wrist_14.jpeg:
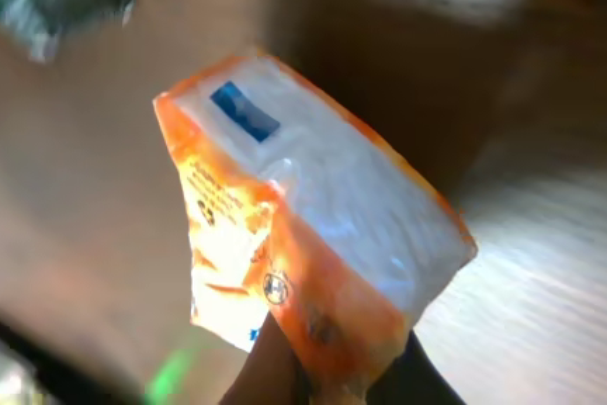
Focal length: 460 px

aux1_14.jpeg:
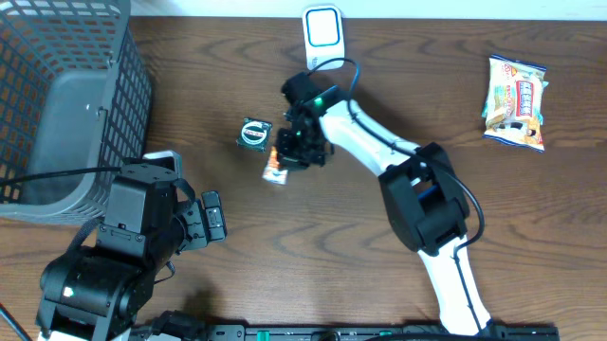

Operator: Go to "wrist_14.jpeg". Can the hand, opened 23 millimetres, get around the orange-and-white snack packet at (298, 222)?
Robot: Nope.
